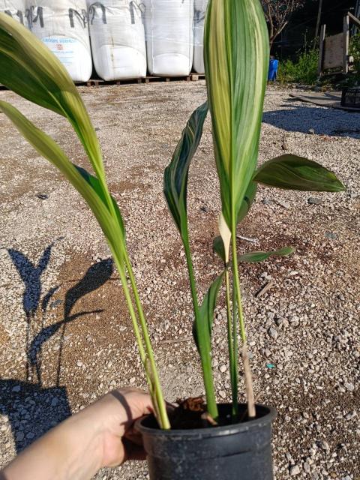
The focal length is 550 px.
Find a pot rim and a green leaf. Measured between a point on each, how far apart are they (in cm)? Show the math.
Pot rim: pixel (211, 429), depth ≈ 57.1 cm
Green leaf: pixel (183, 166), depth ≈ 68.3 cm
Difference in the image plane ≈ 29.1 cm
Depth difference = 68.3 - 57.1 = 11.2 cm
Straight-line distance = √(difference in the image plane² + depth difference²) = √(29.1² + 11.2²) = 31.2 cm
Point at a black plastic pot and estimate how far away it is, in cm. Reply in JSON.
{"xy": [211, 448], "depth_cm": 57.6}
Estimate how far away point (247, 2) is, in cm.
59.4
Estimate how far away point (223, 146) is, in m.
0.606
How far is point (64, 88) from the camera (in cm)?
54.5
